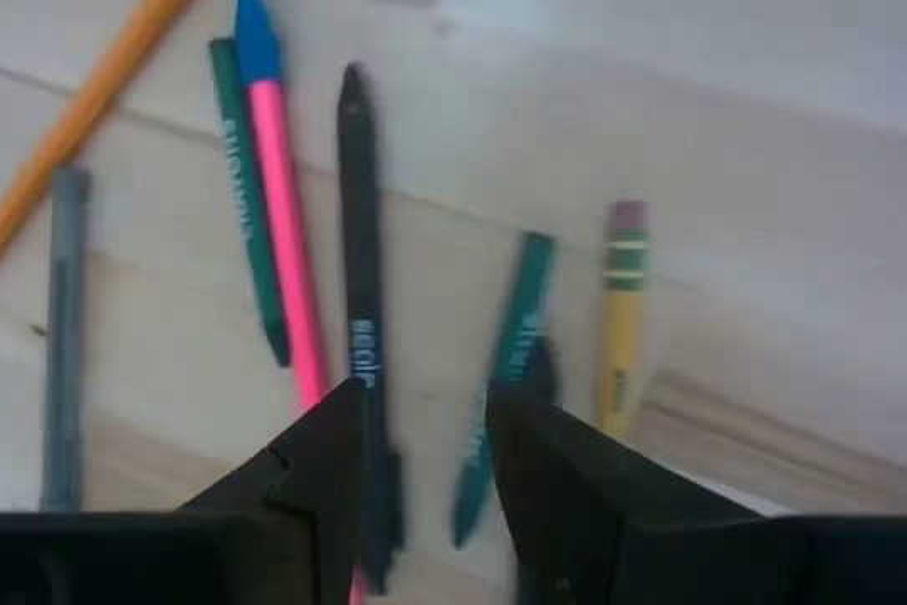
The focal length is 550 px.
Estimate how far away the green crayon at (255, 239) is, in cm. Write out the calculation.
True size ≈ 8.8 cm
Opposite edges: (221, 39), (277, 364)
Apparent size = sqrt((277 - 221)^2 + (364 - 39)^2) = 330 px
Depth = focal length * true size / apparent size = 550 * 8.8 / 330 = 14.7 cm
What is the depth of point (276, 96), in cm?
13.9
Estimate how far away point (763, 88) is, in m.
0.120
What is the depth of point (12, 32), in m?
0.160
